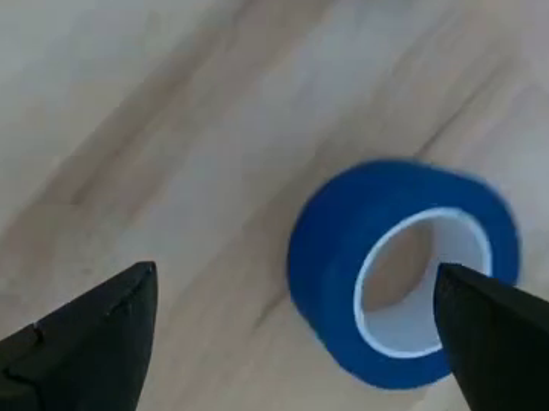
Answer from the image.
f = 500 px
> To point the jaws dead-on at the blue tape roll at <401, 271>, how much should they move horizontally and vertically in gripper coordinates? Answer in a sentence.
The in-plane displacement from the gripper axis to the blue tape roll at <401, 271> amounts to 1.5 inches to the right and 0.9 inches down.
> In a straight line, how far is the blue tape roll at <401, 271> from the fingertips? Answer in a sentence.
Measured from the fingertips, the blue tape roll at <401, 271> is 2.4 inches away.
